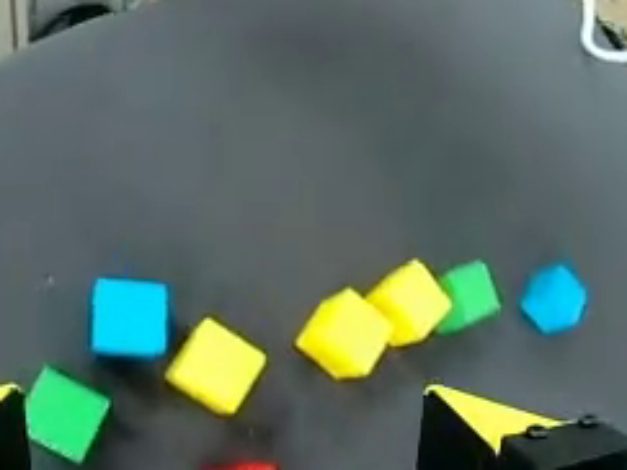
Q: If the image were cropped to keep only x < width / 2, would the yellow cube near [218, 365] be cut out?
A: no
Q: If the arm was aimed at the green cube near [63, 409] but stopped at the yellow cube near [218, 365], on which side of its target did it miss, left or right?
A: right
